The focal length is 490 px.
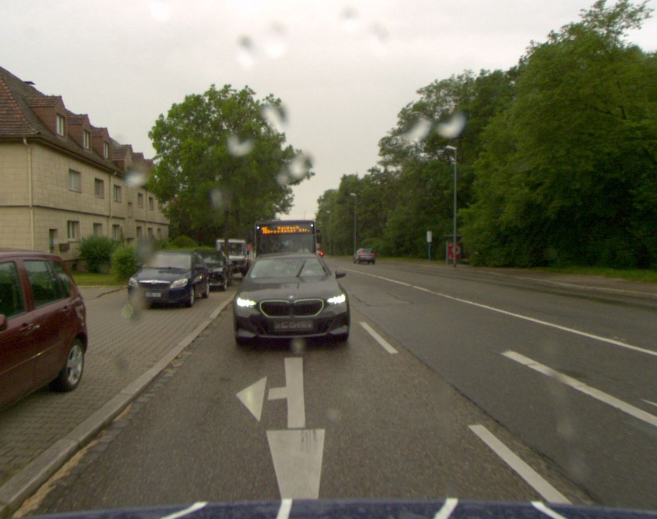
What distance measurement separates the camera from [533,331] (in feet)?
31.0

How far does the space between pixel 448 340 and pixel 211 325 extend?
509 centimetres

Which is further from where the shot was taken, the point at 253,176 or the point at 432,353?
the point at 253,176

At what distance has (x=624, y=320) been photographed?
11.0 m

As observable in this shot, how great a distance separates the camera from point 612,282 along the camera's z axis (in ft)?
72.7

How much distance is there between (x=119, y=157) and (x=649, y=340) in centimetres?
3299

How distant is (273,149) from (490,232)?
23587 mm

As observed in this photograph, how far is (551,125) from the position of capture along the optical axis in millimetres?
23027

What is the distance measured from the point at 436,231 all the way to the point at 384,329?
1880 inches

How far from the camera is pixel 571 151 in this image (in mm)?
23764

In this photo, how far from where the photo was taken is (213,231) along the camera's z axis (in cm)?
4818

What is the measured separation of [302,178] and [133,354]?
1715cm

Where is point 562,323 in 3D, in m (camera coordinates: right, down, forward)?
(4.80, 1.31, 10.57)

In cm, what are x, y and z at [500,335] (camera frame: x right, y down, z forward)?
(303, 136, 903)

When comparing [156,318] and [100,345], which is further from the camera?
[156,318]

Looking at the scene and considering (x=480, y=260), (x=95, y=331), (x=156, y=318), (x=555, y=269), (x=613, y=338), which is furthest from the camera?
(x=480, y=260)

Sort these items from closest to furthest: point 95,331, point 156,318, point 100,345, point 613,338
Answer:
point 100,345, point 613,338, point 95,331, point 156,318

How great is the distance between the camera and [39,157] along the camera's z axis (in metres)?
20.3

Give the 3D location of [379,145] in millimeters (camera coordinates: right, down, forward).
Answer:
(6422, -15068, 64849)

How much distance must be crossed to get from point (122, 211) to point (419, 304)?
2511 cm

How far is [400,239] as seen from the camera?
68.3 meters

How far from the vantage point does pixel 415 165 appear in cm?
6136

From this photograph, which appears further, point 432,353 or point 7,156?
point 7,156
